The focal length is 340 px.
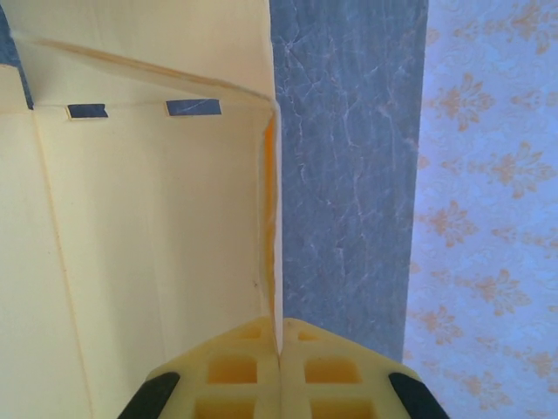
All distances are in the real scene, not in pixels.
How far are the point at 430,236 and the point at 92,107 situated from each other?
403 mm

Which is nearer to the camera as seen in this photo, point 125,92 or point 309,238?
point 125,92

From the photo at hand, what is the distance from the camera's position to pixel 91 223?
0.156 m

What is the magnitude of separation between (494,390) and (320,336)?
476mm

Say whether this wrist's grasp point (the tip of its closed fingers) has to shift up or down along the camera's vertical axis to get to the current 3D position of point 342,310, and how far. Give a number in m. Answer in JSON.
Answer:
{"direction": "down", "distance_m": 0.066}

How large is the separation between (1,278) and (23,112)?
0.066 m

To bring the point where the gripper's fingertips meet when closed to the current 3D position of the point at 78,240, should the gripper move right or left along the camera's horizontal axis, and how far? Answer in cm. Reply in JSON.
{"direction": "left", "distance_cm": 9.3}

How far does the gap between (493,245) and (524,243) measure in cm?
3.0

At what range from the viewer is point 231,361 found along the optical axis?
7.2cm

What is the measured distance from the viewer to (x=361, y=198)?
1.056ft

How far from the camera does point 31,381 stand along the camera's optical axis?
0.484ft

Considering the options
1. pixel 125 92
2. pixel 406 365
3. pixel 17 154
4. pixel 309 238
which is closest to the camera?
pixel 17 154

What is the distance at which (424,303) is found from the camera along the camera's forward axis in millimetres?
463

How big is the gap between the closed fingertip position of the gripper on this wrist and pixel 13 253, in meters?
0.118

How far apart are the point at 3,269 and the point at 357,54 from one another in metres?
0.269

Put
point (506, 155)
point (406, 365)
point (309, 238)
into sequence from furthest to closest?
point (406, 365) > point (506, 155) > point (309, 238)

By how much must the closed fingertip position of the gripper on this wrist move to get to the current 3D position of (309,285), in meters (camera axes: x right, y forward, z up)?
(0.022, 0.193, -0.031)

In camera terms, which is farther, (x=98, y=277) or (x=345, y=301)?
(x=345, y=301)

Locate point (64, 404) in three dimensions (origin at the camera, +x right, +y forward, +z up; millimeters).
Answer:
(-103, 159, -93)

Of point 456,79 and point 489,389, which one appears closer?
point 456,79

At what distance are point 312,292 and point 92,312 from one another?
17.6 cm

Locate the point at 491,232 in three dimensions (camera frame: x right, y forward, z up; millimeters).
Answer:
(238, 385, -30)

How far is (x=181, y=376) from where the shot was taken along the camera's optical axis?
63 millimetres

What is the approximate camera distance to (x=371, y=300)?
37.5 centimetres

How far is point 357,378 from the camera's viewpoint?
0.217 ft

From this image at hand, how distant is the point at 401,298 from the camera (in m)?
0.436

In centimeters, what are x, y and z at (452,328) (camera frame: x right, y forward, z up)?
(22.4, 44.4, -16.0)
